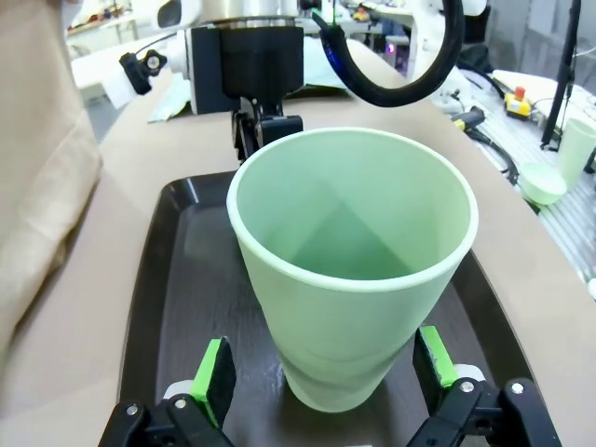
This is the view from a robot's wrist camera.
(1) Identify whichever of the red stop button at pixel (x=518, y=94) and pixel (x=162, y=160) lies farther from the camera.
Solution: red stop button at pixel (x=518, y=94)
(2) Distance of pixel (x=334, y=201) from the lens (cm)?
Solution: 16
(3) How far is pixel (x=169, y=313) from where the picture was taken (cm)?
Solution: 27
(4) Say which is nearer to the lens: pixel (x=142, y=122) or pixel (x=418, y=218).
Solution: pixel (x=418, y=218)
